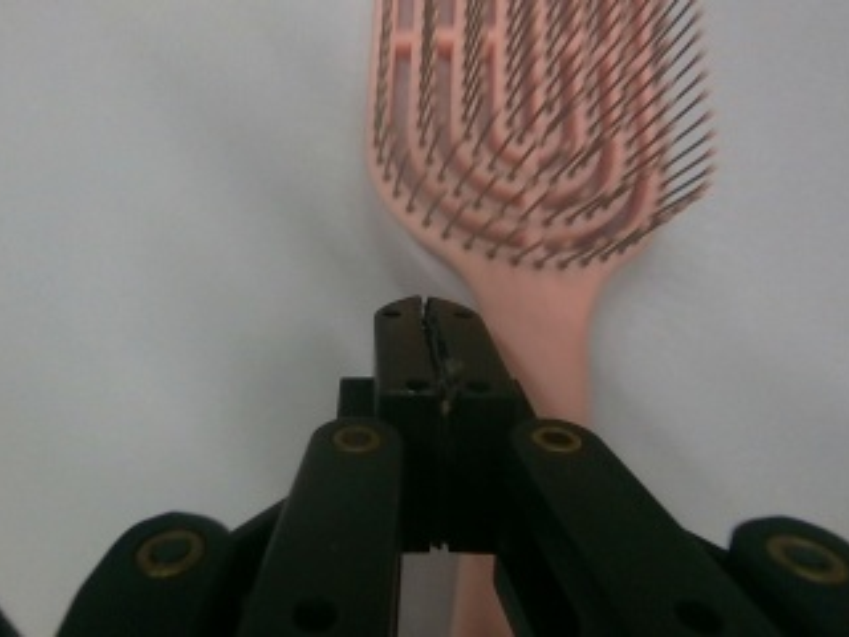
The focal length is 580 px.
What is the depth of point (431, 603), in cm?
10.6
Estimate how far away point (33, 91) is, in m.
0.137
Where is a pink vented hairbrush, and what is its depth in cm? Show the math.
Pixel: (539, 134)
Endpoints: (393, 212), (677, 212)
Apparent span = 677 - 393 = 284 px
True span ≈ 6.8 cm
Depth = focal length · true span / apparent span = 580 · 6.8 / 284 = 13.9 cm
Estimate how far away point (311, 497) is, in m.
0.060
